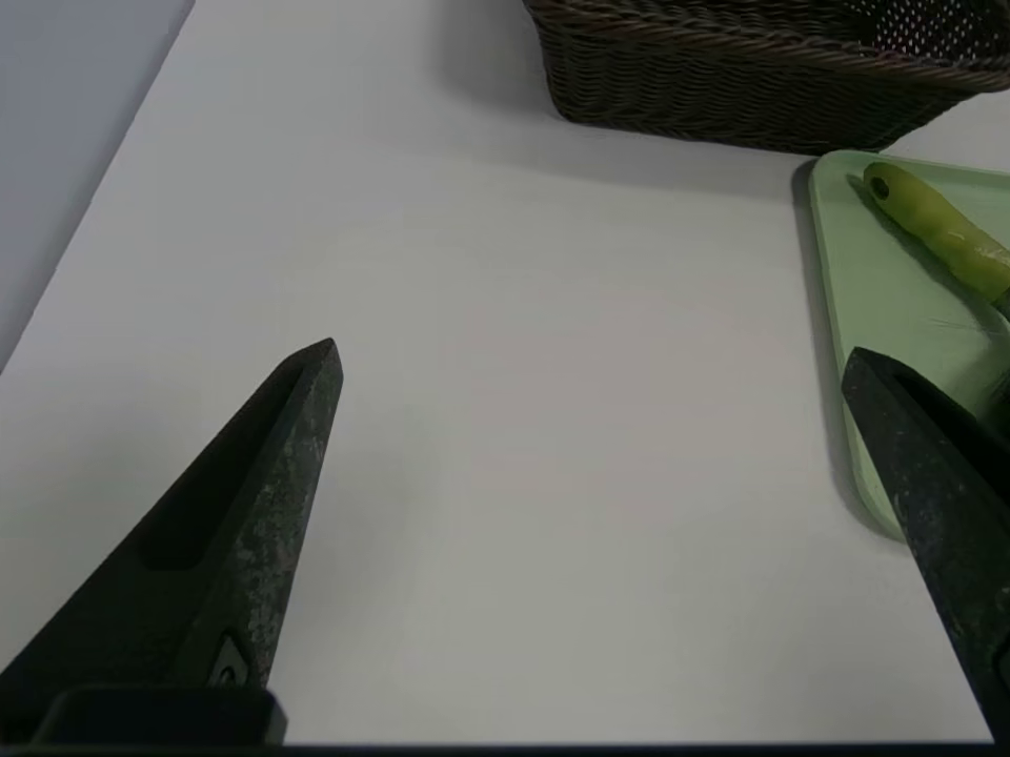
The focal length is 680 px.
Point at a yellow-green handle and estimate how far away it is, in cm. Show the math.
Position in the image: (981, 261)
Endpoints: (866, 168), (1009, 286)
Size in pixels = sqrt((1009 - 866)**2 + (286 - 168)**2) = 185 px
Physical size ~ 11.0 cm
Depth = focal length * physical size / size in pixels = 680 * 11.0 / 185 = 40.4 cm
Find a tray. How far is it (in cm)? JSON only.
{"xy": [905, 313], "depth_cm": 39.5}
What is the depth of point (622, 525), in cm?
31.8
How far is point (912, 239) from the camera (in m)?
0.423
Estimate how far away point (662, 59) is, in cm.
38.5
